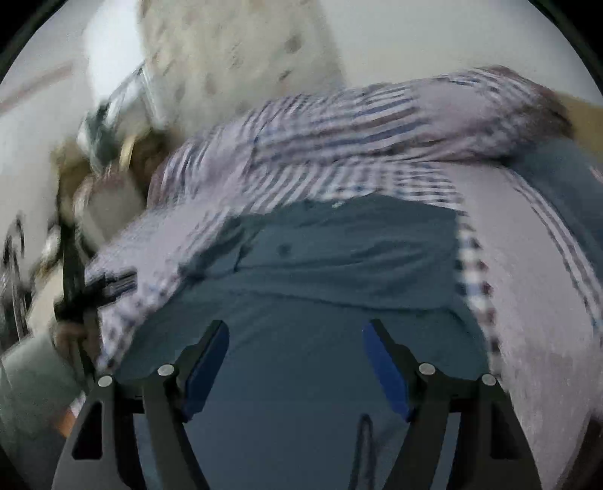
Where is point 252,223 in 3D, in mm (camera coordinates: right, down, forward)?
(-110, -86, 544)

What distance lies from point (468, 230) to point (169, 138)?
1.824 metres

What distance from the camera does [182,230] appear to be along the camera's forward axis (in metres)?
0.664

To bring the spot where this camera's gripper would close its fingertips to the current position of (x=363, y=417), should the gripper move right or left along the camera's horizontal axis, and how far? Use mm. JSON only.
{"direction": "right", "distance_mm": 65}

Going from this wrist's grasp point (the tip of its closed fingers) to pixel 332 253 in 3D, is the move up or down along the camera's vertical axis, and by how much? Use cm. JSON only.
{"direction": "up", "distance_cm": 4.6}

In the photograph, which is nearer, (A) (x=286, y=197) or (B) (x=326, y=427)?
(B) (x=326, y=427)

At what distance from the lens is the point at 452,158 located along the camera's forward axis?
22.02 inches

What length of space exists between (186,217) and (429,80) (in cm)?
106.5

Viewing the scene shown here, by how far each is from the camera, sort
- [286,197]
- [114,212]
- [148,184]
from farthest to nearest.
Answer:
[148,184], [114,212], [286,197]

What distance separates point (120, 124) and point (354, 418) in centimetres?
212.9

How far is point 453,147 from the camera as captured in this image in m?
0.530

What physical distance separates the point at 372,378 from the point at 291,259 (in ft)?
0.777

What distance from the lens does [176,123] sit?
49.65 inches

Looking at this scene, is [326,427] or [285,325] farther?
[285,325]

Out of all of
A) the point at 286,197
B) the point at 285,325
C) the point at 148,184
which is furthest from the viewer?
the point at 148,184

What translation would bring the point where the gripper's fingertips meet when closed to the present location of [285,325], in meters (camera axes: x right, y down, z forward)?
(-0.018, 0.052, 0.176)

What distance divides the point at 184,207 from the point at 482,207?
975 millimetres

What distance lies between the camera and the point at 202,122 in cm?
122.7

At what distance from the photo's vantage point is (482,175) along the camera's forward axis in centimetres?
49.7

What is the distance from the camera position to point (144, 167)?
3.987 ft

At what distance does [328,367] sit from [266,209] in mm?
441

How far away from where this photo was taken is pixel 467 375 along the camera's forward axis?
181 mm

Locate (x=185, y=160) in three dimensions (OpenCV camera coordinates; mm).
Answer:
(-499, -437, 875)

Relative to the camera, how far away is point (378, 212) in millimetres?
436

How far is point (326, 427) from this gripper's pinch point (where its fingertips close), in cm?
15.0

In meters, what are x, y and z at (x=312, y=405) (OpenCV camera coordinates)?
(0.015, 0.156, 0.213)

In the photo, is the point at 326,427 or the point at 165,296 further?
the point at 165,296
